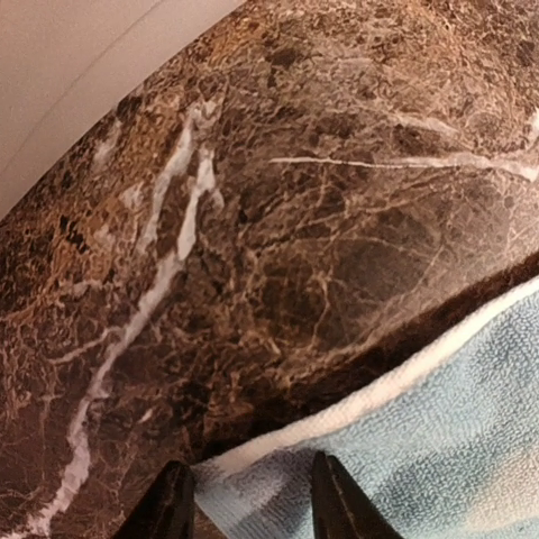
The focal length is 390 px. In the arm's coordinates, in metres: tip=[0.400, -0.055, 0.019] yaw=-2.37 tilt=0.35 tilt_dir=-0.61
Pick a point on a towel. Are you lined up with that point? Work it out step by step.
Towel: at (482, 440)
Spot straight below the gripper: (254, 468)
Offset right in the image ≈ 0.065 m
Offset up in the image ≈ 0.005 m
Image right, in the arm's axes = (cos(yaw), sin(yaw)) = (cos(-2.37), sin(-2.37)) = (-0.717, -0.697)
Image up, in the arm's axes = (-sin(yaw), cos(yaw)) = (0.697, -0.717)
Move = offset right × image right + offset up × image up = 0.065 × (-0.717, -0.697) + 0.005 × (0.697, -0.717) = (-0.043, -0.049) m
Target = tip + move = (0.400, -0.055) + (-0.043, -0.049) = (0.357, -0.104) m
Distance to move = √((-0.043)² + (-0.049)²) = 0.065 m
Lined up (within 0.02 m)? 0.065 ≥ 0.02, so no
